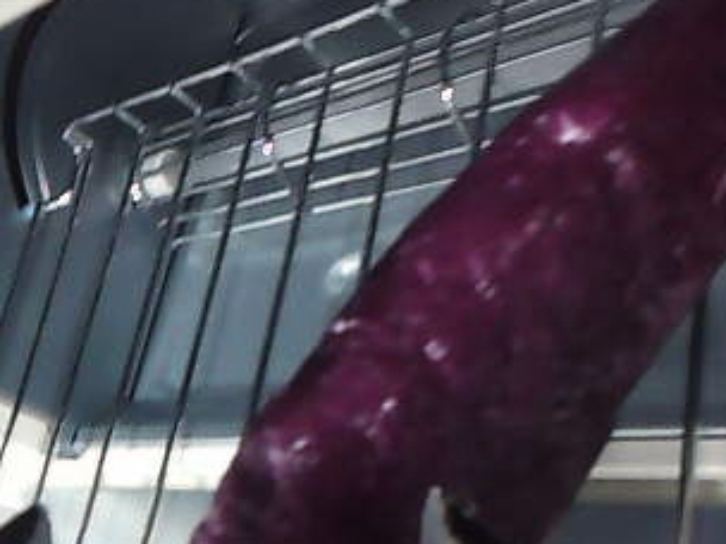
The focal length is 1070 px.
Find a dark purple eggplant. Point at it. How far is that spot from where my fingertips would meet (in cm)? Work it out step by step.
Where the fingertips would meet: at (244, 530), depth ~ 13.4 cm
Dark purple eggplant: at (490, 375), depth ~ 13.6 cm
Forward = object depth - fingertip depth = 13.6 - 13.4 = 0.2 cm
Right of the fingertips ~ 3.1 cm
Down from the fingertips ~ -1.9 cm
Straight-line distance = sqrt(forward**2 + right**2 + down**2) = sqrt(0.2**2 + 3.1**2 + (-1.9)**2) = 3.6 cm
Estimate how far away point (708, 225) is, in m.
0.146
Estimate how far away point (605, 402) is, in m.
0.146
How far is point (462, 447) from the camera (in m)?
0.136
